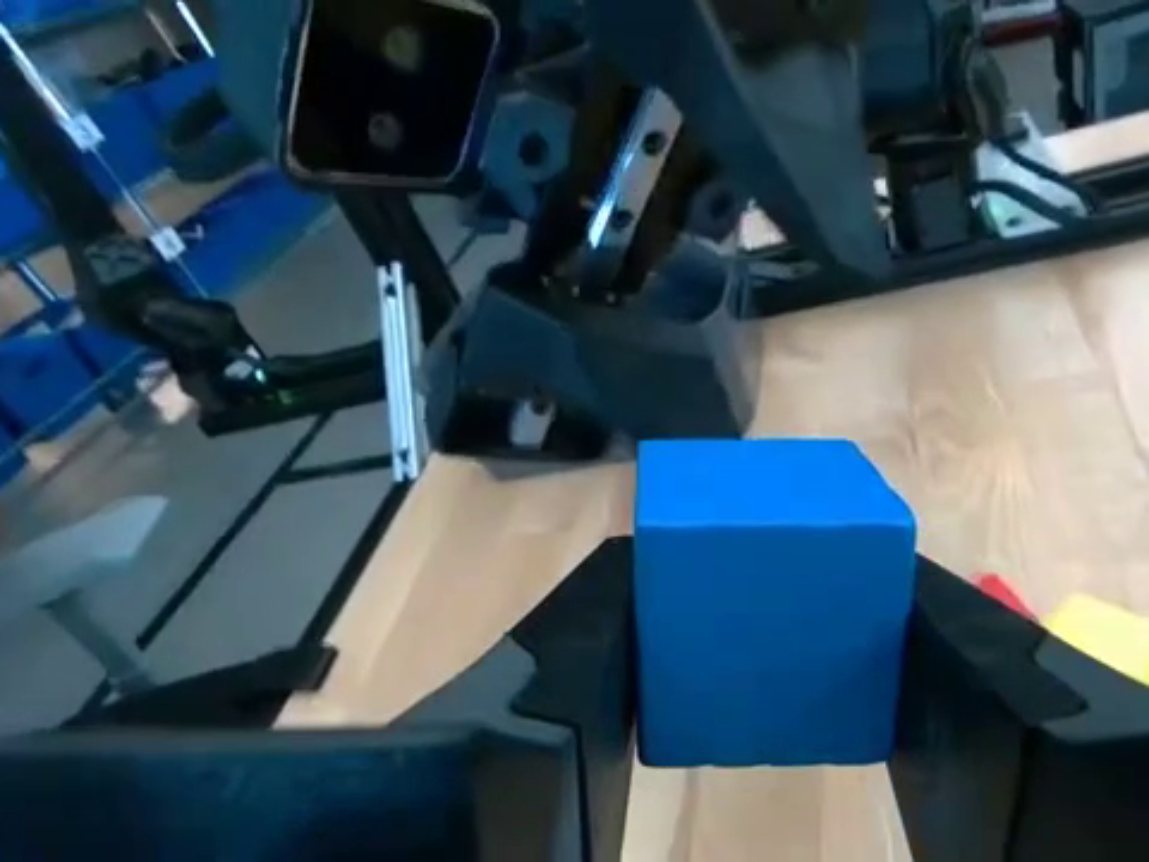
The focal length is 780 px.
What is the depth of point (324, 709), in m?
0.39
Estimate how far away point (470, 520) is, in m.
0.47
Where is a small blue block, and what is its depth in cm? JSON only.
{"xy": [774, 535], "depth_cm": 7.8}
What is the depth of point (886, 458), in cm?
39.3
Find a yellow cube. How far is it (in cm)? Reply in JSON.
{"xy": [1102, 630], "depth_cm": 25.2}
